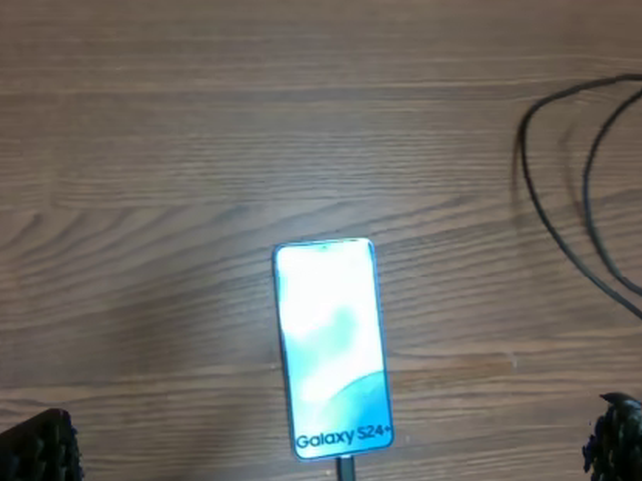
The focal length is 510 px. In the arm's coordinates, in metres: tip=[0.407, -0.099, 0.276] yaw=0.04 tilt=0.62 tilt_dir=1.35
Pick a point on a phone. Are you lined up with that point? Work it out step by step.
Phone: at (324, 268)
Spot straight below the gripper: (247, 355)
Error right in the picture ≈ 0.054 m
Error up in the picture ≈ 0.065 m
Picture right, in the arm's axes = (cos(yaw), sin(yaw)) = (cos(0.04), sin(0.04)) = (0.999, 0.040)
Picture up, in the arm's axes = (-sin(yaw), cos(yaw)) = (-0.040, 0.999)
Move = error right × picture right + error up × picture up = 0.054 × (0.999, 0.040) + 0.065 × (-0.040, 0.999) = (0.051, 0.067) m
New position = tip + move = (0.407, -0.099) + (0.051, 0.067) = (0.458, -0.032) m
Length of the move = √(0.051² + 0.067²) = 0.084 m
Lined up (within 0.02 m)? 0.084 ≥ 0.02, so no
